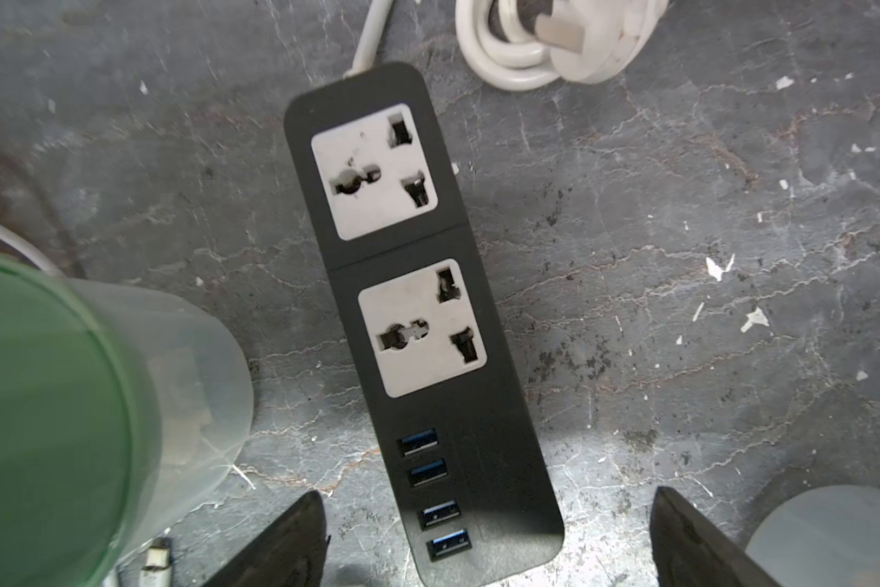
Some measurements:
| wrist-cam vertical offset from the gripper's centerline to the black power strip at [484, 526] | Down by 1.8 centimeters |
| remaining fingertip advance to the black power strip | 1.0 centimeters |
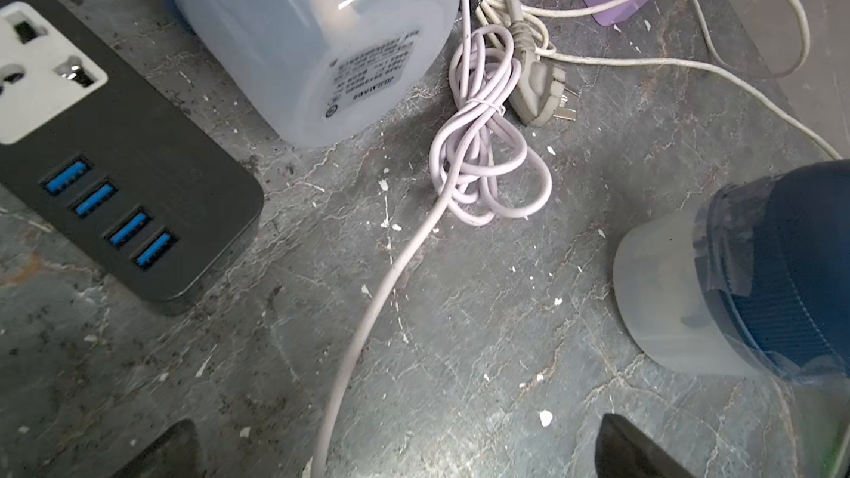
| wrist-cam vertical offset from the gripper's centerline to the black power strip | Up by 5.9 centimeters |
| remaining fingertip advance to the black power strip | 5.6 centimeters |
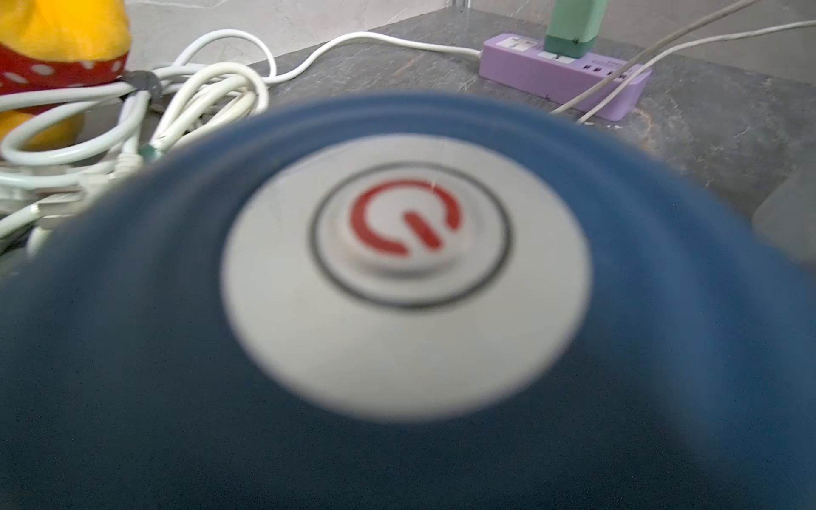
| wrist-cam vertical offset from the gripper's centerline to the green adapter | Up by 14.2 centimeters |
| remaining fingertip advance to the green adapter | 26.0 centimeters |
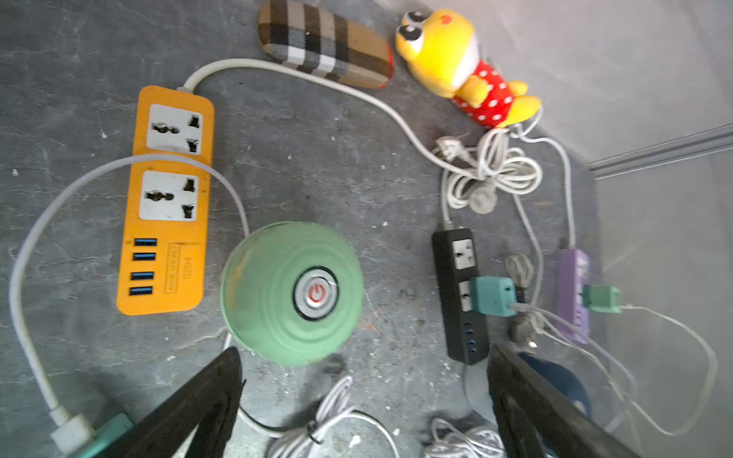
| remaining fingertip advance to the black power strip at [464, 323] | 16.9 centimeters |
